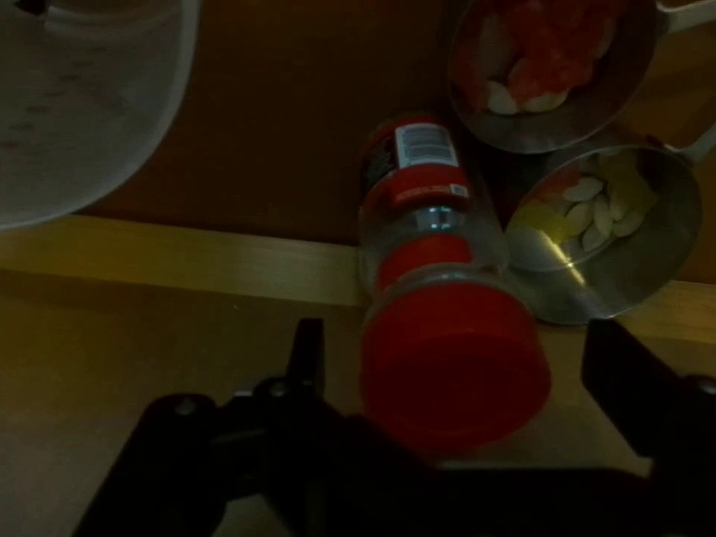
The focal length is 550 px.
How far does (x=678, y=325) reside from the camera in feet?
0.88

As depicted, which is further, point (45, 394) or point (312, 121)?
point (312, 121)

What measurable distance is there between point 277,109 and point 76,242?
0.348ft

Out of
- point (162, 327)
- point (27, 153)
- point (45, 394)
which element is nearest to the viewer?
point (27, 153)

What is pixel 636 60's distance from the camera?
19.8cm

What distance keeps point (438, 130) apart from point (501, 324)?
0.10 meters

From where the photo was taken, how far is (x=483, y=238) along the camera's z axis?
176 mm

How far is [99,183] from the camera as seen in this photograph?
11.8 cm

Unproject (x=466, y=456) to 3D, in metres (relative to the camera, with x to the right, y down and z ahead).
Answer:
(0.039, 0.067, 0.196)

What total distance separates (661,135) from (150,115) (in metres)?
0.22

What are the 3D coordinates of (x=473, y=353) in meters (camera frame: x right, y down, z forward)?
(0.030, 0.022, 0.141)

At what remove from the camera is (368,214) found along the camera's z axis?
20.0 cm

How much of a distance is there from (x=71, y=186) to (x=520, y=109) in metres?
0.17

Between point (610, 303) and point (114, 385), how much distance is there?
0.686ft

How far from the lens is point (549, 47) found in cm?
20.6

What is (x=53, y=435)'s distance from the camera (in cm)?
18.0

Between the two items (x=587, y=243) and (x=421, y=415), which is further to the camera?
(x=587, y=243)

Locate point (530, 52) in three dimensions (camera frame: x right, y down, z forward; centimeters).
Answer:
(6.6, -8.2, 20.9)

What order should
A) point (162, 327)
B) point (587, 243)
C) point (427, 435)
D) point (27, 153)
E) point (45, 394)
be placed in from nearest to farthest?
point (27, 153) → point (427, 435) → point (45, 394) → point (162, 327) → point (587, 243)

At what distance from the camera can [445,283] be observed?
0.15m

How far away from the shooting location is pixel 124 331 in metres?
0.21

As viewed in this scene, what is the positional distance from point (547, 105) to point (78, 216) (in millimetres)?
212

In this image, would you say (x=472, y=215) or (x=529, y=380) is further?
(x=472, y=215)
